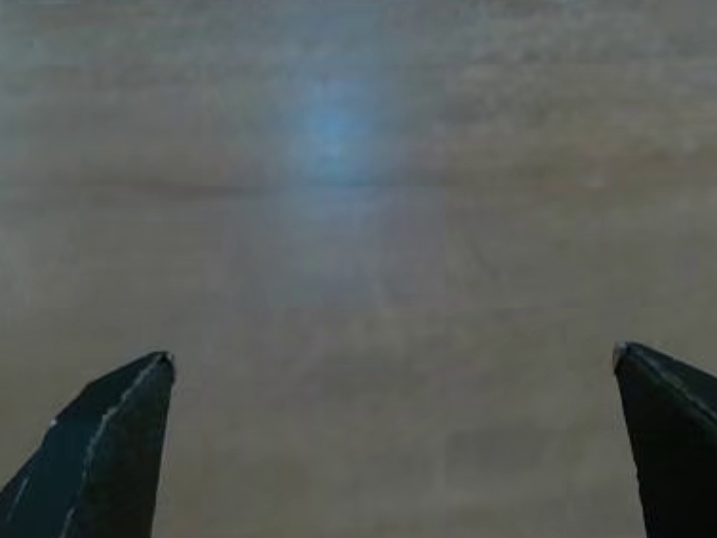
the depth at pixel <712, 246>? Give it in meters. Round it.

0.27

Identify whichever of pixel <556, 162> and pixel <213, 354> lies farther from the camera.

pixel <556, 162>

For this image, is the camera closer to pixel <265, 403> or not, when compared with pixel <369, 230>?

Yes

Which lies at a shorter distance from the camera: pixel <620, 211> or pixel <333, 23>?

pixel <620, 211>

